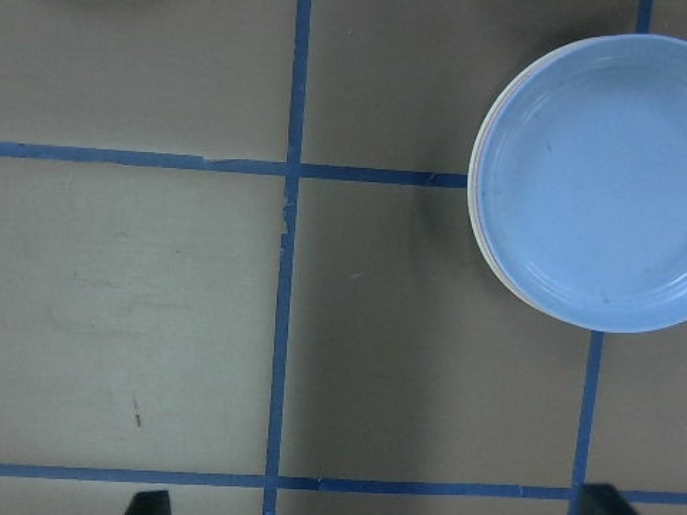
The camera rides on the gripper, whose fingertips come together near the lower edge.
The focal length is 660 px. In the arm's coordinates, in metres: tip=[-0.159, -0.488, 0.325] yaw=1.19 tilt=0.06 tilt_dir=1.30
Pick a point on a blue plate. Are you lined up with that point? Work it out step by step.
Blue plate: at (621, 175)
Where the gripper would land: (313, 294)
Error right in the picture ≈ 0.226 m
Error up in the picture ≈ 0.082 m
Picture right, in the arm's axes = (cos(yaw), sin(yaw)) = (cos(1.19), sin(1.19)) = (0.372, 0.928)
Picture up, in the arm's axes = (-sin(yaw), cos(yaw)) = (-0.928, 0.372)
Move = error right × picture right + error up × picture up = 0.226 × (0.372, 0.928) + 0.082 × (-0.928, 0.372) = (0.008, 0.240) m
Goal = tip + move = (-0.159, -0.488) + (0.008, 0.240) = (-0.151, -0.248) m
Length of the move = √(0.008² + 0.240²) = 0.240 m
Lined up (within 0.02 m)? 0.240 ≥ 0.02, so no
